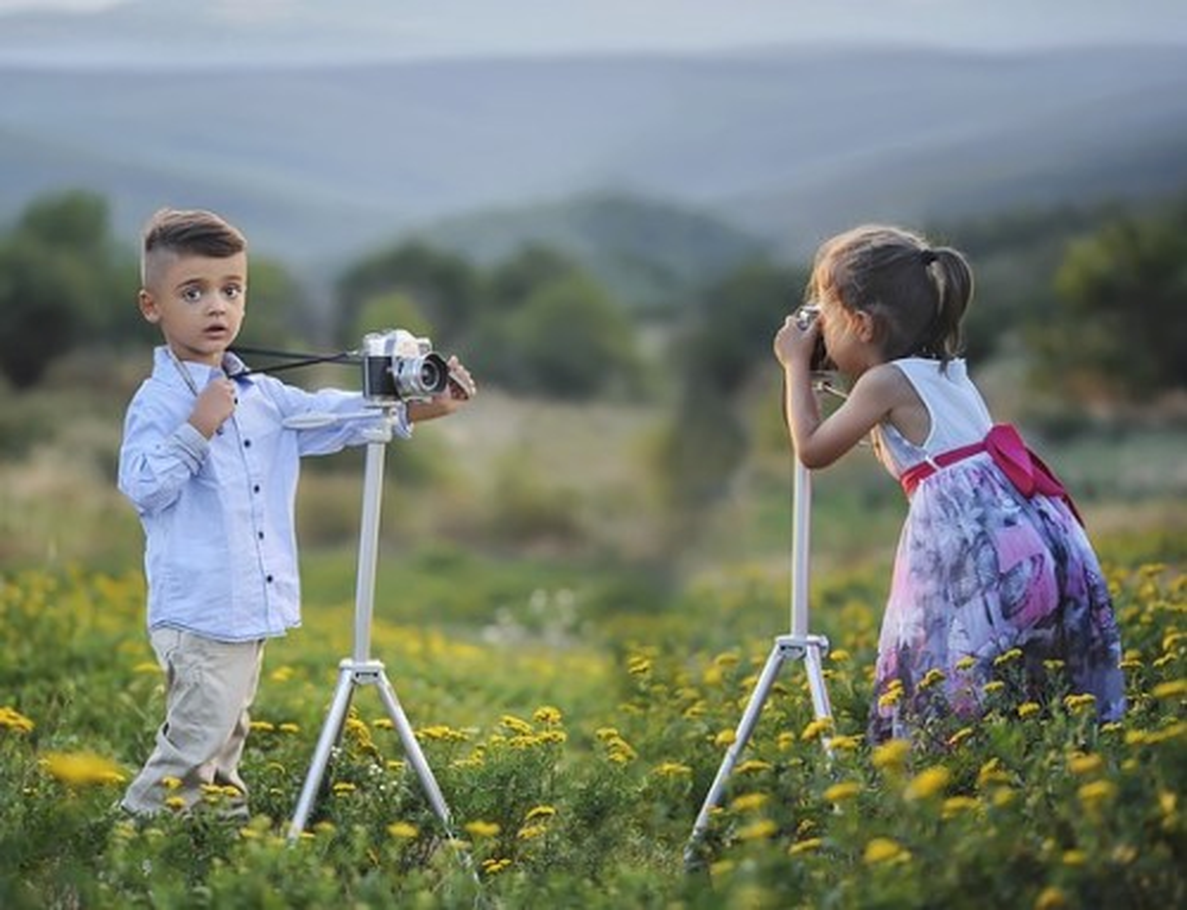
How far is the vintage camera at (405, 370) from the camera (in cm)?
440.2
